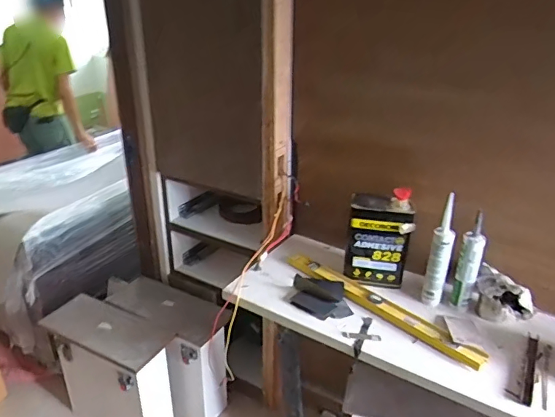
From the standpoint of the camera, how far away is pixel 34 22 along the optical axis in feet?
8.18

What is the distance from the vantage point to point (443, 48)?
112.2cm

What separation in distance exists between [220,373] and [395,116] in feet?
3.93

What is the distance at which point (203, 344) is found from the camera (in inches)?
66.31

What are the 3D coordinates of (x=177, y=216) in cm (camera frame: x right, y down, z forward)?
(-41.0, 3.1, 190.5)

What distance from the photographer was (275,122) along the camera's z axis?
57.03 inches

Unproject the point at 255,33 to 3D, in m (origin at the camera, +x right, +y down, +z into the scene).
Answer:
(-0.065, -0.498, 1.338)

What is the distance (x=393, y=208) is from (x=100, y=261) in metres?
1.32

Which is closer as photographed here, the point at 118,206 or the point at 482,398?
the point at 482,398

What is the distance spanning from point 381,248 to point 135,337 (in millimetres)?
944

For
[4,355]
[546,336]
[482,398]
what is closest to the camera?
[482,398]

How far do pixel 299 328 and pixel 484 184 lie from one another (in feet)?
2.12

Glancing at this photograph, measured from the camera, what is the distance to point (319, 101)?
1.61 m

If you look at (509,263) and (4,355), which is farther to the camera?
(4,355)

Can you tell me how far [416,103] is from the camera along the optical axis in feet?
4.41

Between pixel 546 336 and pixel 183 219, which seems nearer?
pixel 546 336

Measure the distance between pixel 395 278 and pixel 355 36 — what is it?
0.71 meters

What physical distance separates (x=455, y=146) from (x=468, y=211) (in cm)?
24.3

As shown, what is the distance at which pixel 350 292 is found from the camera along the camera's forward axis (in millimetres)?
1357

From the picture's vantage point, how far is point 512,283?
1.28 meters

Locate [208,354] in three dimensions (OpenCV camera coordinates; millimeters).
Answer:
(-264, 556, 1786)

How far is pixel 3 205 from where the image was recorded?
2.24 meters

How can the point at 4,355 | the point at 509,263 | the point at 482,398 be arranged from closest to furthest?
1. the point at 482,398
2. the point at 509,263
3. the point at 4,355
